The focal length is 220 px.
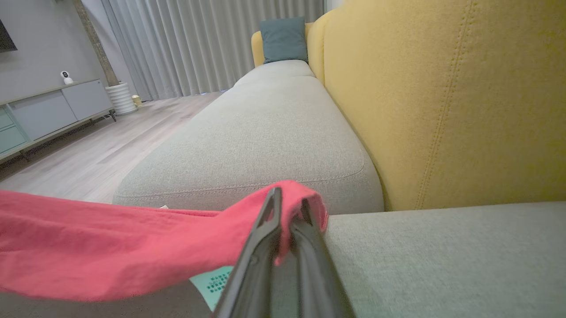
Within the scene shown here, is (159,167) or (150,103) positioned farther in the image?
(150,103)

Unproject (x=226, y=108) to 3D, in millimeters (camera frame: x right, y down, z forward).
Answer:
(-193, -230, 738)

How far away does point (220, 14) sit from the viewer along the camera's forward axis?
285.4 centimetres

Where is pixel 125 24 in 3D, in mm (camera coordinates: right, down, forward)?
(-2213, -2126, 2933)

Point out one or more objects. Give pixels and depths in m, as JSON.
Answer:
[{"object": "grey fabric sofa seat", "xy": [274, 132], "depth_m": 0.507}]

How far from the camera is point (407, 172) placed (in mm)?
355

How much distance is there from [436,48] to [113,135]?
8.448 ft

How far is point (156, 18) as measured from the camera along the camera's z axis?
9.467 ft

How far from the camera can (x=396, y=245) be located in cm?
19.8

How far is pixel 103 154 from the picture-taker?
163.8cm

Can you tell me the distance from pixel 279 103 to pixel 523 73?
22.29 inches

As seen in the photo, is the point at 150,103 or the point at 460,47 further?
the point at 150,103

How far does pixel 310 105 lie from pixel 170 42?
3363 mm

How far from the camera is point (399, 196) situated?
1.275 ft

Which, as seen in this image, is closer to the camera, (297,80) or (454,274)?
(454,274)

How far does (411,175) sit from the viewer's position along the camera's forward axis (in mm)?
350

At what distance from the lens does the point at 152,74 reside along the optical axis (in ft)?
10.76

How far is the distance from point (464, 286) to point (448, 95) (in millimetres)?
222
